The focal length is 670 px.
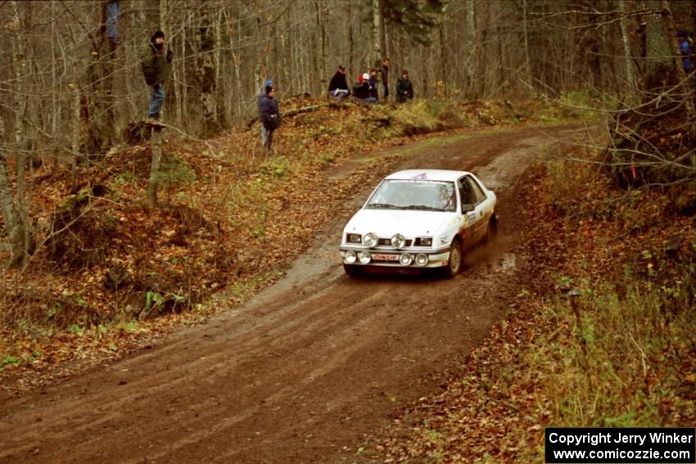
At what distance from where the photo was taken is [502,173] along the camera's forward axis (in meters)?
19.1

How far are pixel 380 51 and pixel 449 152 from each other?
7.43 meters

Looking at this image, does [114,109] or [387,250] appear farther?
[114,109]

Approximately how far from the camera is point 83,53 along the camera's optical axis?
53.8 feet

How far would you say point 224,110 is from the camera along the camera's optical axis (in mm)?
25125

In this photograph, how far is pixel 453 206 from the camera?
12.2 m

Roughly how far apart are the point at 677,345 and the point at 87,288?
31.0ft

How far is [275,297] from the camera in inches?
460

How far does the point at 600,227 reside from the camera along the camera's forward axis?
13.6 meters

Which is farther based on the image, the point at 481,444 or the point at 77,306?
the point at 77,306

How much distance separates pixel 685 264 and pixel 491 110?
66.5 feet

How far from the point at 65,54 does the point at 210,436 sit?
6906 mm

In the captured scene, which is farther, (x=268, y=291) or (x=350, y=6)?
(x=350, y=6)

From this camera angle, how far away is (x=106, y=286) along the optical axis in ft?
40.0

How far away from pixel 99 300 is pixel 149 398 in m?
4.71

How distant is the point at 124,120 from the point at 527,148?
13.0m

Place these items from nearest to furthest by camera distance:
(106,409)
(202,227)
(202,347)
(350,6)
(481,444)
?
(481,444) → (106,409) → (202,347) → (202,227) → (350,6)

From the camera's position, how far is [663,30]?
1292 centimetres

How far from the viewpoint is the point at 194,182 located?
1759 cm

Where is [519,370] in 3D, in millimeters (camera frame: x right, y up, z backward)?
(1991, -1606, -7832)

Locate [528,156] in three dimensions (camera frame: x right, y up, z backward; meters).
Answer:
(5.56, 2.32, -20.77)

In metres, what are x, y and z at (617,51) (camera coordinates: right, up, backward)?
(13.17, 8.83, -32.94)

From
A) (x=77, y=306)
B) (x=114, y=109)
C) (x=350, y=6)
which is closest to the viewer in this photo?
(x=77, y=306)
